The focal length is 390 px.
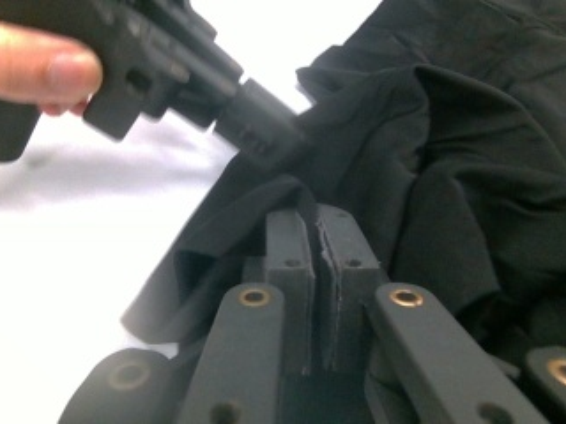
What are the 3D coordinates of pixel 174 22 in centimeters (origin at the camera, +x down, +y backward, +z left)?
(-8.0, -15.9, 4.6)

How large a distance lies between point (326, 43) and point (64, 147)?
0.547 ft

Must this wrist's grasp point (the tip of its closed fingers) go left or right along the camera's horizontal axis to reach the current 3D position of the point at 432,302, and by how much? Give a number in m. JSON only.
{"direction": "right", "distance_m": 0.021}

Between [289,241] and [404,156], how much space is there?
7.8 centimetres

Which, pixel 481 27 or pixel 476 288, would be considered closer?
pixel 476 288

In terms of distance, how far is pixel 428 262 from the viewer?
125 mm

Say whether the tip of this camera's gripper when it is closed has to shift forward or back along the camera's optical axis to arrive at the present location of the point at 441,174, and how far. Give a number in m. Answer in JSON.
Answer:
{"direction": "forward", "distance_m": 0.028}

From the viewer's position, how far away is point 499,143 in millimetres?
159

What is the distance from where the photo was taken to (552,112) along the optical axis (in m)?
0.173

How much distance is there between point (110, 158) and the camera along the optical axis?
195 mm

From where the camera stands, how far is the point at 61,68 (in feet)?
0.402

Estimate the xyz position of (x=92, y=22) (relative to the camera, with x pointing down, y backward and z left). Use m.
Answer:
(-0.065, -0.128, 0.065)

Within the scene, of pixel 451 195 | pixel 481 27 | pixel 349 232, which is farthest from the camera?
pixel 481 27

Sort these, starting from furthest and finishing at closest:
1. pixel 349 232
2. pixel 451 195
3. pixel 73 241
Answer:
pixel 73 241 > pixel 451 195 > pixel 349 232

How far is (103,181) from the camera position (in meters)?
0.186

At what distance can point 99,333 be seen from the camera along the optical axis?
0.144 m

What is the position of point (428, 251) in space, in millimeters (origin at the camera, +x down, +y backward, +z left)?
(13, -126, -47)

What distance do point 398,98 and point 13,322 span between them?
18.2cm

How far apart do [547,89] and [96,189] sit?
21.9 centimetres

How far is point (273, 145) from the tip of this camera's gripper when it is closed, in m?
0.061

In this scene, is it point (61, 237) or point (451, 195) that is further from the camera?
point (61, 237)

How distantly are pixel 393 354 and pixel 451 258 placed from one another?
67 mm

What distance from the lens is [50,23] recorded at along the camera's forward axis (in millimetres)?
130

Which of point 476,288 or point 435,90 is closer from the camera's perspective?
point 476,288

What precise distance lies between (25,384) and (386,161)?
155 millimetres

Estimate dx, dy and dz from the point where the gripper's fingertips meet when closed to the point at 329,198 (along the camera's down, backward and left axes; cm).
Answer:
(-1.2, -3.7, -1.3)

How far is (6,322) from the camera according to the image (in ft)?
0.487
